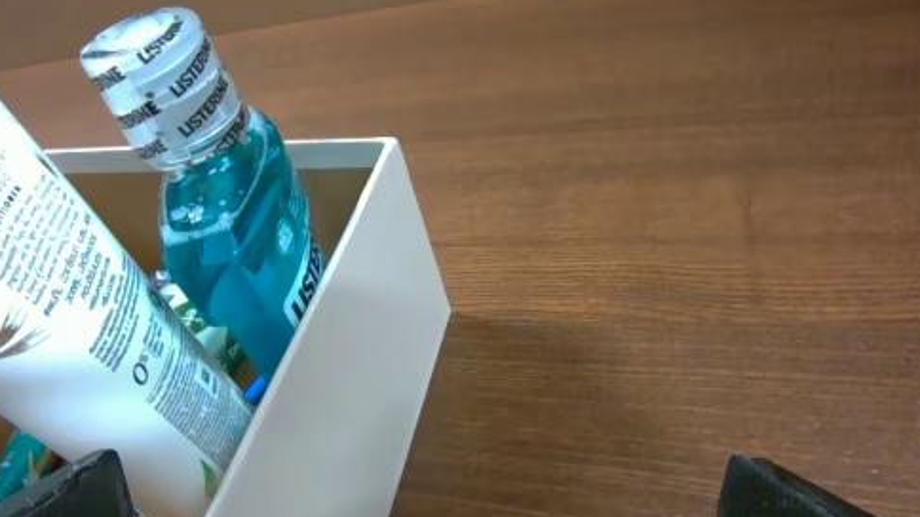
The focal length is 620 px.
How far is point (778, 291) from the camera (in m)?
0.270
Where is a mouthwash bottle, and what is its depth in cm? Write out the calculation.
Position in the image: (242, 249)
Endpoints: (160, 214), (287, 162)
Size in the image = sqrt((287 - 160)^2 + (214 - 162)^2) = 137 px
Physical size: about 3.8 cm
Distance = focal length * physical size / size in the image = 620 * 3.8 / 137 = 17.2 cm
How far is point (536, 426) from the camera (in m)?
0.250
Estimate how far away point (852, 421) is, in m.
0.224
